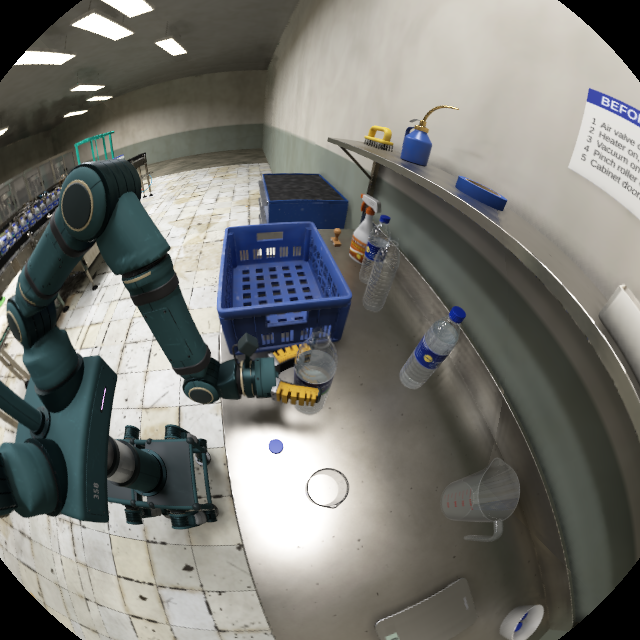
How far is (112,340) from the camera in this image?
1.515 meters

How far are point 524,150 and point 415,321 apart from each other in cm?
61.0

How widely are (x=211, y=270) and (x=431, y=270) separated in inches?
83.93

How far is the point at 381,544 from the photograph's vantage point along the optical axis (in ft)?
1.040

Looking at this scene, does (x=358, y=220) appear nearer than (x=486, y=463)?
No

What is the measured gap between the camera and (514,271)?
43.0cm

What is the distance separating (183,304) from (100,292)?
2.742 m

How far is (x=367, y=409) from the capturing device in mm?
531

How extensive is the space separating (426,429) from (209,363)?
50.2 centimetres

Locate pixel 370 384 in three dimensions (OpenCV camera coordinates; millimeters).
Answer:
(126, 161, 578)

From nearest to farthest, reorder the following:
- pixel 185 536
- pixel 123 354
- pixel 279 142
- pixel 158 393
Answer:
pixel 185 536, pixel 158 393, pixel 123 354, pixel 279 142

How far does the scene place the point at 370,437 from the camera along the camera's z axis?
1.587ft

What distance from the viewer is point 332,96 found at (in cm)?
117.8

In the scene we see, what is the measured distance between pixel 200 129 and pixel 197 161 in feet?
8.531

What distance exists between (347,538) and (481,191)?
697mm

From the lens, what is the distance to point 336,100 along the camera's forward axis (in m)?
1.138

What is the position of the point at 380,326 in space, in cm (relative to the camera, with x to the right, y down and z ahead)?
(18.4, 2.0, 71.7)

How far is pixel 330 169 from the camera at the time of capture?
1474 mm

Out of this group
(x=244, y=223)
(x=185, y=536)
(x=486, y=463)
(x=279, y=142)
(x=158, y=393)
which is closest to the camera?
(x=486, y=463)

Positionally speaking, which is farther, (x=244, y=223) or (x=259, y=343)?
(x=244, y=223)

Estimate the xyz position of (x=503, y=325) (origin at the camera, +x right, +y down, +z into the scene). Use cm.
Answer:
(46.2, 1.4, 48.2)

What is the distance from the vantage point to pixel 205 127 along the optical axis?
7067 mm

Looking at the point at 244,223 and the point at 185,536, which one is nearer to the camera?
the point at 185,536
